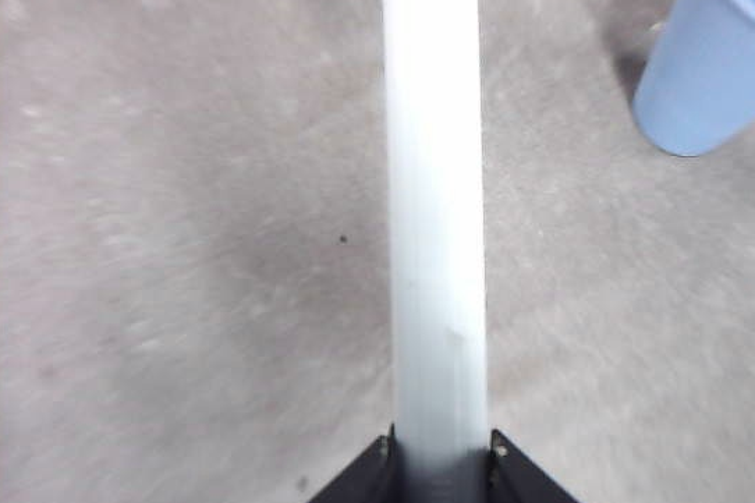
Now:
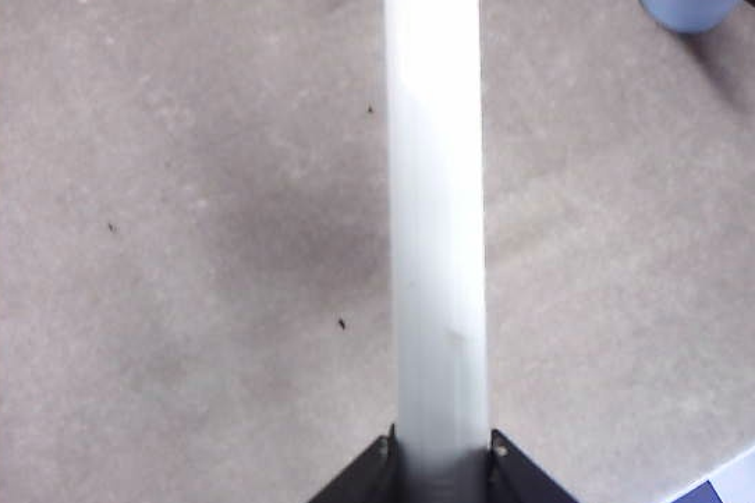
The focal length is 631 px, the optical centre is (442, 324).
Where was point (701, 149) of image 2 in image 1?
[700, 283]
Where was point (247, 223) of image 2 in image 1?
[200, 368]
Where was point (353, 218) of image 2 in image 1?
[320, 361]
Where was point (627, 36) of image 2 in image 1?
[621, 160]
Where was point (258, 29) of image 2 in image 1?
[224, 150]
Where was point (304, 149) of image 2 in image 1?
[269, 283]
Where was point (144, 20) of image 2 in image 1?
[99, 138]
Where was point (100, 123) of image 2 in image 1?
[43, 253]
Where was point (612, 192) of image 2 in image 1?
[605, 332]
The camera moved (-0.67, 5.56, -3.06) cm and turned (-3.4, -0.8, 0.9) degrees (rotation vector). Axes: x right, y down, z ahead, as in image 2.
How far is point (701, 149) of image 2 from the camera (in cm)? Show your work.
Same point in image 1: (700, 283)
Lens distortion: small
Corrected for the turn = (700, 283) rotated by (3.4, 0.8, -0.9) degrees = (711, 241)
Disparity in y = 241 - 149 = 92 px
Pixels from centre = 241 - 324 = -83 px
Depth = (focal length · move down - pixels from centre · move ahead) / disparity = (631 · 5.56 - (-83) · (-3.06)) / 92 = (3508.36 - 253.98) / 92 = 3254.38 / 92 = 35.4 cm
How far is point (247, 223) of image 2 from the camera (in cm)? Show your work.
Same point in image 1: (200, 368)
Lens distortion: small
Corrected for the turn = (200, 368) rotated by (3.4, 0.8, -0.9) degrees = (211, 334)
Disparity in y = 334 - 223 = 111 px
Pixels from centre = 334 - 324 = 10 px
Depth = (focal length · move down - pixels from centre · move ahead) / disparity = (631 · 5.56 - 10 · (-3.06)) / 111 = (3508.36 - (-30.6)) / 111 = 3538.96 / 111 = 31.9 cm
